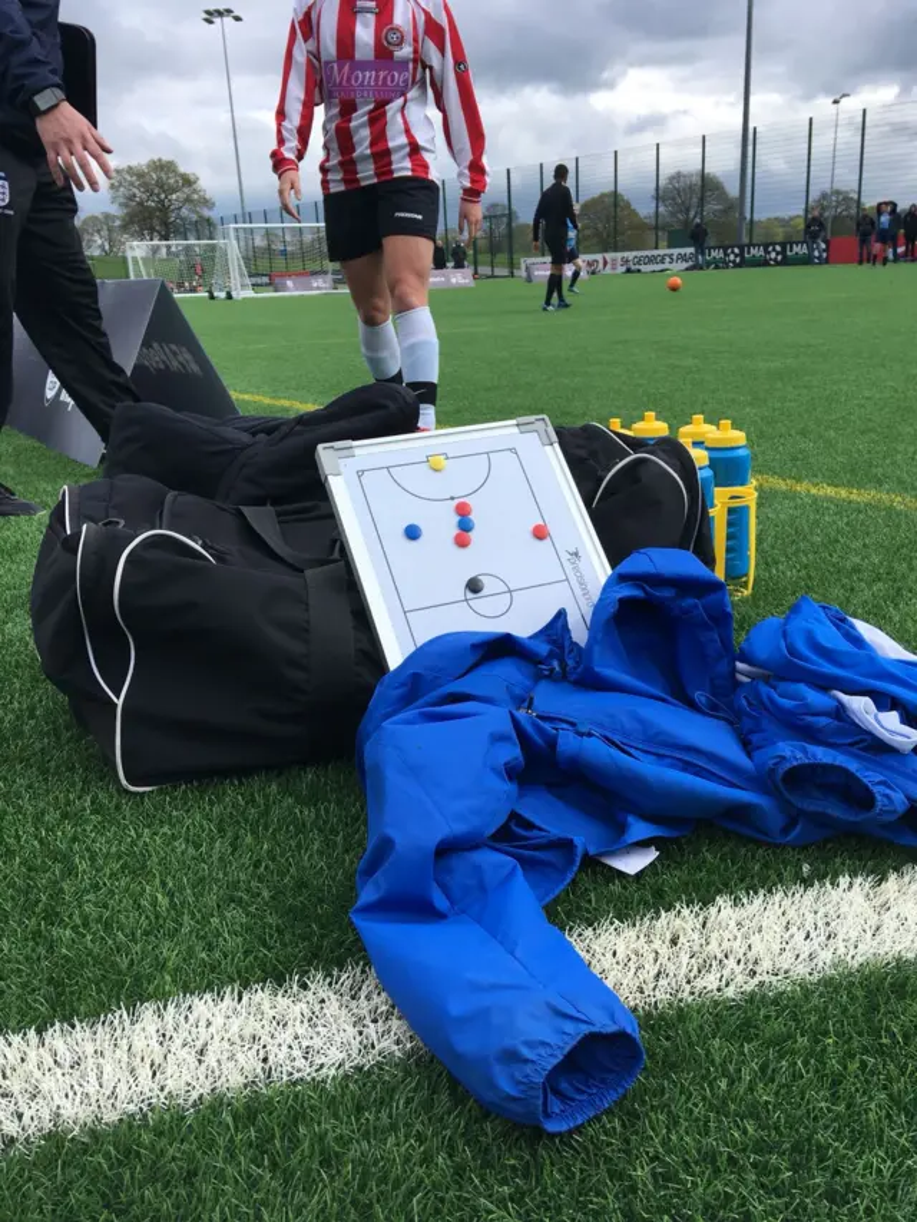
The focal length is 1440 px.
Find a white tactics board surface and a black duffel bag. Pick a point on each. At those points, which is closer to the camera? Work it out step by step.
White tactics board surface: at (464, 532), depth: about 213.7 cm
Black duffel bag: at (201, 631), depth: about 186.8 cm
Comparison: 186.8 < 213.7
Closer: black duffel bag
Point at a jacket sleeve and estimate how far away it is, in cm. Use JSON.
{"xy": [482, 924], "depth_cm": 151.2}
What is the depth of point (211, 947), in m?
1.625
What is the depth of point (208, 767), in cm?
189.5
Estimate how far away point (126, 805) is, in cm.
186.1
